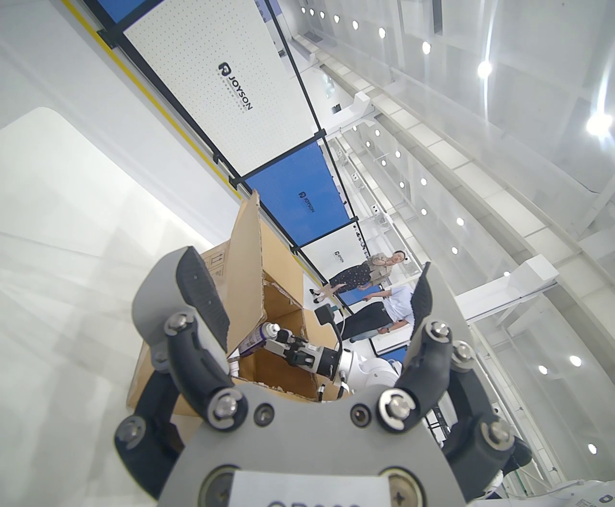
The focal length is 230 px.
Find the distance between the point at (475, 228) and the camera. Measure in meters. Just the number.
5.364
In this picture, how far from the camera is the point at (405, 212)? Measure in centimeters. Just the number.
727.9
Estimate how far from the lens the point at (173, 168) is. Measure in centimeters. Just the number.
167.0
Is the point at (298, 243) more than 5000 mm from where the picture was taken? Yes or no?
No
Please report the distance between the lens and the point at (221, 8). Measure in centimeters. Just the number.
150.2
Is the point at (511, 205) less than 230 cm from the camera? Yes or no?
No
